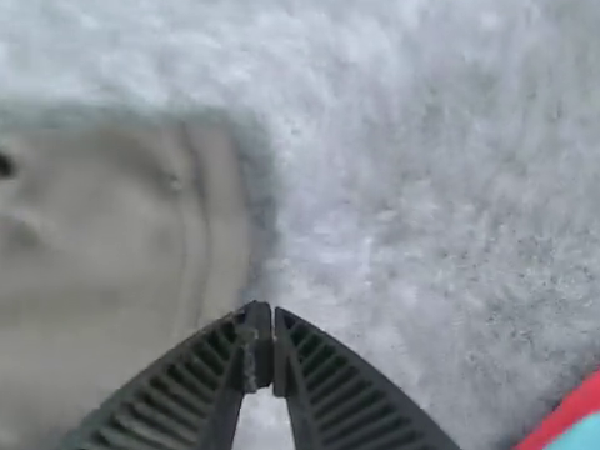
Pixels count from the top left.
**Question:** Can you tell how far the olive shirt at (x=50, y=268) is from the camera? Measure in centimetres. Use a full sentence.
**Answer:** Along the camera's viewing axis, the olive shirt at (x=50, y=268) is 17.2 cm out.

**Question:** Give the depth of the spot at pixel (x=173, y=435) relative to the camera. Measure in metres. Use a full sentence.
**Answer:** The distance between the lens and the spot at pixel (x=173, y=435) is 0.090 m.

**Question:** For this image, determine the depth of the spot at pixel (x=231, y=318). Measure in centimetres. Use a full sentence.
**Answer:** The depth of the spot at pixel (x=231, y=318) is 12.7 cm.

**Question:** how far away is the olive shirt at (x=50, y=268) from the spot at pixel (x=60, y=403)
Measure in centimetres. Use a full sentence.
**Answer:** As the crow flies, the spot at pixel (x=60, y=403) to the olive shirt at (x=50, y=268) is 4.7 cm.

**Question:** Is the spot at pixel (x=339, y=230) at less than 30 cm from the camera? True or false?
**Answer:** True

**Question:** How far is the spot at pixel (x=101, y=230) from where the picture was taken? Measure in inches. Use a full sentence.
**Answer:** From the viewpoint of this photo, the spot at pixel (x=101, y=230) is 6.6 in away.

